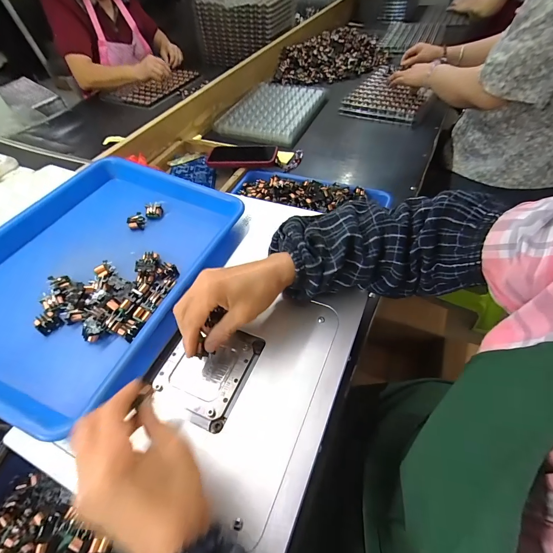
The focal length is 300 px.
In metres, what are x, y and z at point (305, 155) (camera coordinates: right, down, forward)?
(0.077, -0.317, 0.790)

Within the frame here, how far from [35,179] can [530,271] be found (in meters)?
0.672

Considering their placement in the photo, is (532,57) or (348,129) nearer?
(532,57)

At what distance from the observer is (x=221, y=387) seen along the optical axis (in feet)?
0.947

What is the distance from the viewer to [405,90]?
2.998 feet

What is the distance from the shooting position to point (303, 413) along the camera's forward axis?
0.918 ft

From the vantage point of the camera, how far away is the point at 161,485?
17.6 centimetres

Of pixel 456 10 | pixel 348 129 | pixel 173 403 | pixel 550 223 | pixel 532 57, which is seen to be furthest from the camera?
pixel 456 10

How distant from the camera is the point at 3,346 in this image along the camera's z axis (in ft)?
1.070

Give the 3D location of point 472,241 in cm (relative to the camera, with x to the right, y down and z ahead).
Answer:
(18.0, -3.2, 27.6)

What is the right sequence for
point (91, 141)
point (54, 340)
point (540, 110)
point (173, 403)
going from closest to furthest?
point (173, 403) → point (54, 340) → point (540, 110) → point (91, 141)

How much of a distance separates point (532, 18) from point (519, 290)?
2.158 ft

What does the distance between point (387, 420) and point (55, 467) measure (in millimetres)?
387

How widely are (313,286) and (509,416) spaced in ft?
0.556

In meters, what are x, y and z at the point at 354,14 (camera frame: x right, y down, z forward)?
(0.397, -1.339, 1.537)

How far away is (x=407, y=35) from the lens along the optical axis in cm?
125.1

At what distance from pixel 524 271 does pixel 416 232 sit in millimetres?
103

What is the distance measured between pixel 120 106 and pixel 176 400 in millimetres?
1187

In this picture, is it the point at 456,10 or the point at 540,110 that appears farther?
the point at 456,10

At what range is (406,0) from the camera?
1601 millimetres

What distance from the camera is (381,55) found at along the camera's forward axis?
117.6cm

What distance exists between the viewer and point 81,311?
0.322 m

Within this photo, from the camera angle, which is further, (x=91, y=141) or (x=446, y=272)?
(x=91, y=141)
